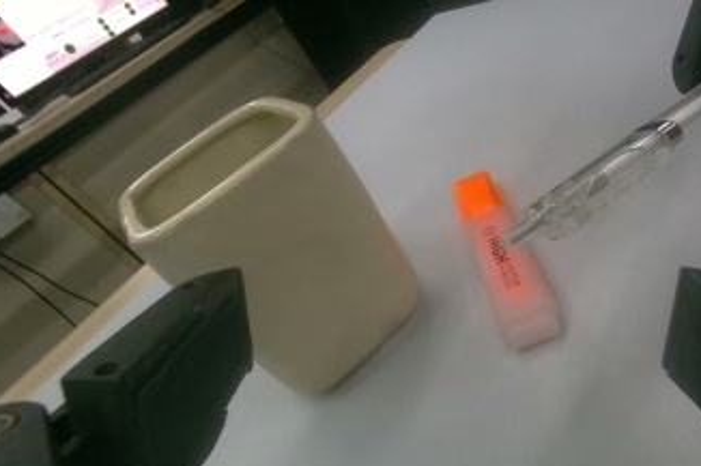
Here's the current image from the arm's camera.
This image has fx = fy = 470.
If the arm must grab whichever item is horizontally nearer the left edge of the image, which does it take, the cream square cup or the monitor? the monitor
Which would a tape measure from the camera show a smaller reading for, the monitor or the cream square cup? the cream square cup
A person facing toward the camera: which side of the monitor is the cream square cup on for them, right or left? left
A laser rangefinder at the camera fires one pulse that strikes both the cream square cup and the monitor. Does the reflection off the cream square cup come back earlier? yes
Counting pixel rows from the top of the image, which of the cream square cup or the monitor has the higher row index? the cream square cup
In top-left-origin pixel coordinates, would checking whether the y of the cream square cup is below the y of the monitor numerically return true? no
